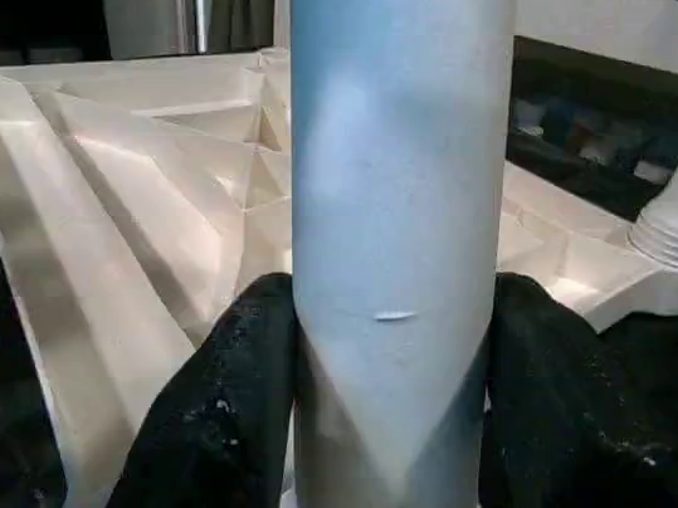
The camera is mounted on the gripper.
How far back from the lens is the spot at (423, 297)? Answer in a sentence.
From the viewpoint of this photo, the spot at (423, 297) is 8.2 centimeters away.
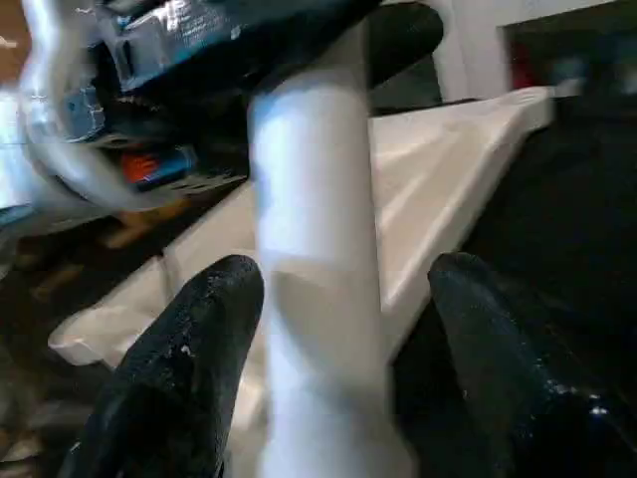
How far back from the lens is the spot at (248, 237)? Answer in a sentence.
From the viewpoint of this photo, the spot at (248, 237) is 50.9 centimeters away.
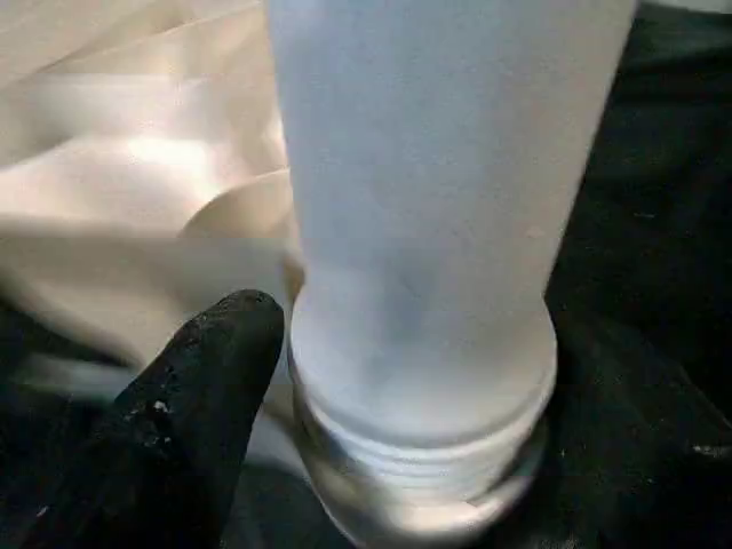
How far back from the lens is the spot at (607, 262)? Answer in a sentence.
From the viewpoint of this photo, the spot at (607, 262) is 19.0 centimeters away.
